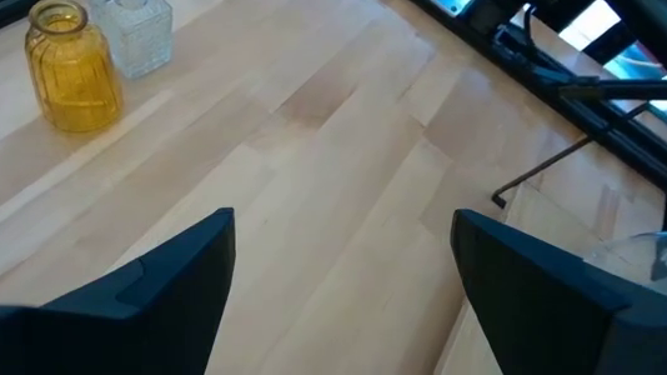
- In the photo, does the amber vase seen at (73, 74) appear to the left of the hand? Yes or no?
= Yes
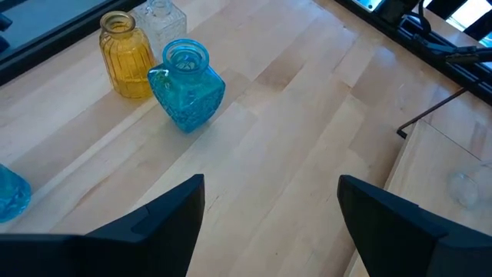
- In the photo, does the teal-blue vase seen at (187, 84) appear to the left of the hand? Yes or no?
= Yes
